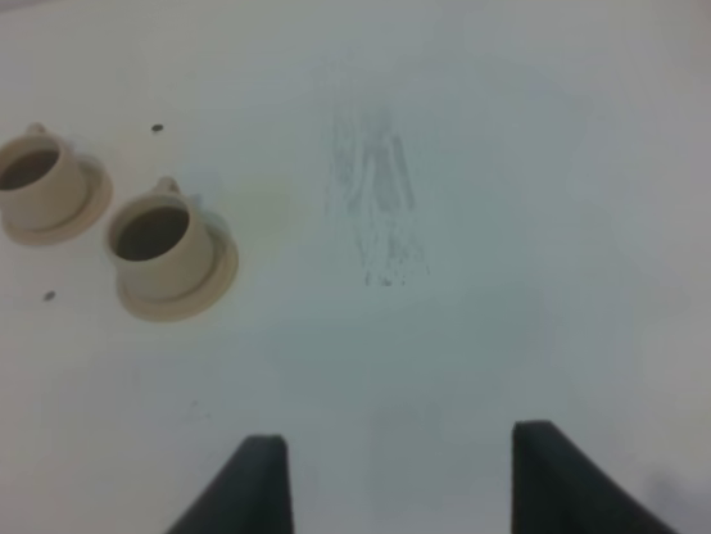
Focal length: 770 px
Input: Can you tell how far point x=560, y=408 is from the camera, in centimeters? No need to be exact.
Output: 40 cm
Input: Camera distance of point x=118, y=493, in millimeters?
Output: 408 mm
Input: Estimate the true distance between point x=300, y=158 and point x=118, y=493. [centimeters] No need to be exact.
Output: 26 cm
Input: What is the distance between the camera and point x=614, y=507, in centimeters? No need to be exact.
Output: 9 cm
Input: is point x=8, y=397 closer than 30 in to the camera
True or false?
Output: true
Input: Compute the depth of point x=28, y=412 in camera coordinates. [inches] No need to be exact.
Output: 18 in
